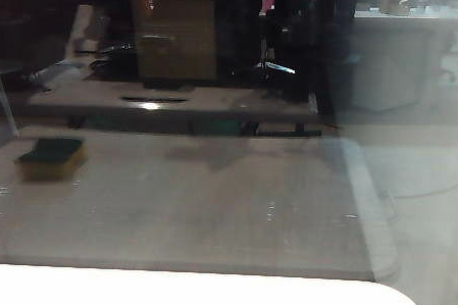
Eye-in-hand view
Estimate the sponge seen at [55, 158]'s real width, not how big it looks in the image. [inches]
1.7 in
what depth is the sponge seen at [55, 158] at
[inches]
17.6 in
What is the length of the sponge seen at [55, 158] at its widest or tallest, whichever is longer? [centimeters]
6.5 cm
